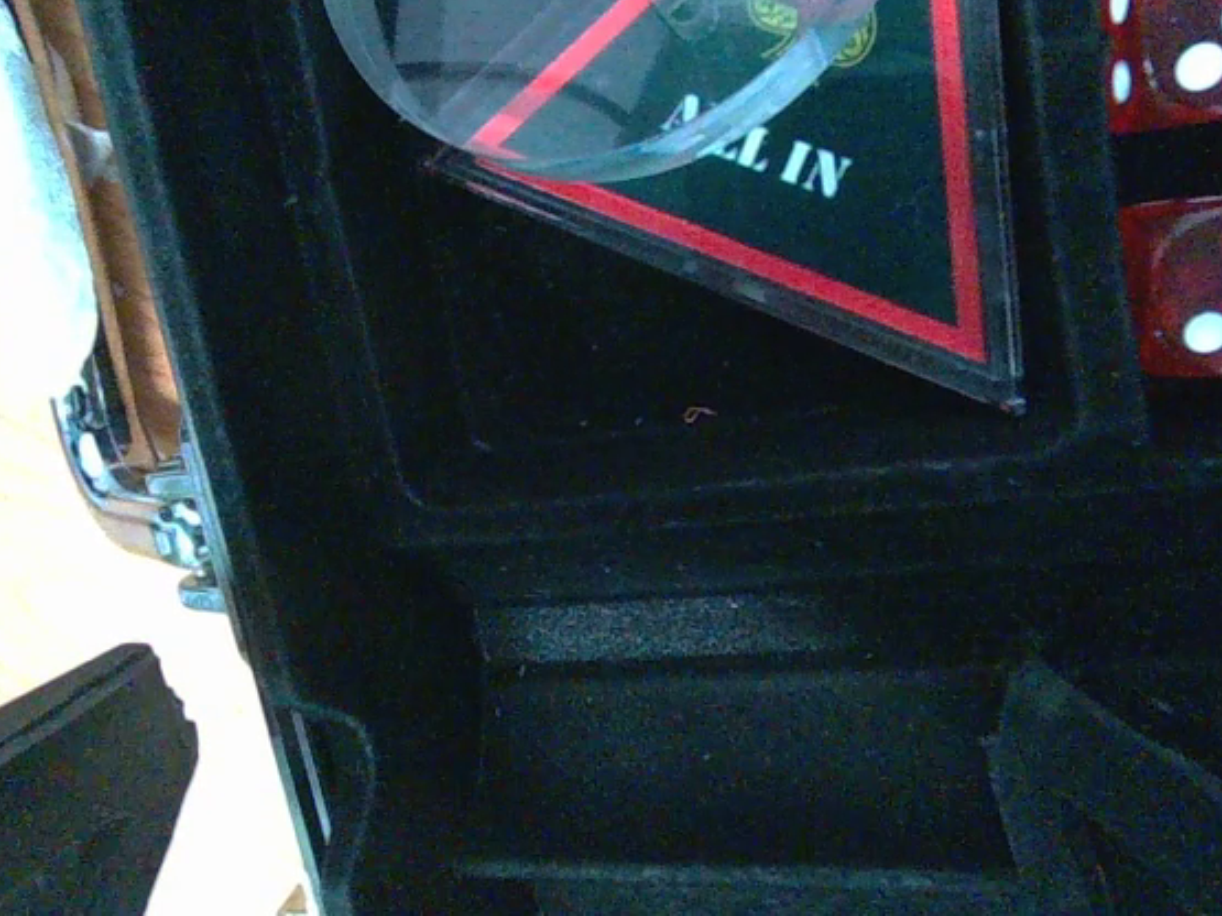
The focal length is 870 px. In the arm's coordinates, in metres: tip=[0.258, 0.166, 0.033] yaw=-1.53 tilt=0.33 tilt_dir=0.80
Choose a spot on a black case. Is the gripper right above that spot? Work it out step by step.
Black case: at (593, 657)
Where the gripper would land: (620, 617)
Gap right in the image ≈ -0.004 m
Gap up in the image ≈ -0.006 m
Image right, in the arm's axes = (cos(yaw), sin(yaw)) = (cos(-1.53), sin(-1.53)) = (0.041, -0.999)
Image up, in the arm's axes = (-sin(yaw), cos(yaw)) = (0.999, 0.041)
Move = gap right · image right + gap up · image up = -0.004 · (0.041, -0.999) + (-0.006) · (0.999, 0.041) = (-0.006, 0.004) m
Target = tip + move = (0.258, 0.166) + (-0.006, 0.004) = (0.252, 0.170) m
Length of the move = √((-0.006)² + 0.004²) = 0.007 m
Lined up (within 0.02 m)? 0.007 < 0.02, so yes
